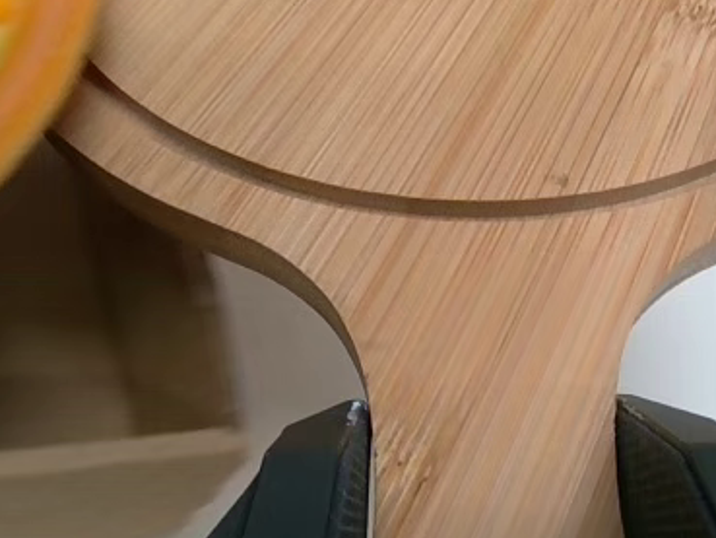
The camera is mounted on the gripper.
Give the 3D distance separating point (66, 67) and point (367, 292).
Options: 10.8 inches | 6.6 inches | 4.0 inches | 2.4 inches
2.4 inches
Give the 3D distance separating point (313, 82) and point (552, 10).
Options: 0.5 inches | 1.0 inches | 3.4 inches | 1.8 inches
1.8 inches
Give the 3D distance separating point (598, 315) and point (72, 39).
Options: 11.9 inches | 3.7 inches | 21.2 inches | 6.7 inches
3.7 inches
How far away from the viewer does point (598, 315) sit?
Options: 8.1 inches | 4.2 inches | 1.1 inches | 2.2 inches
4.2 inches
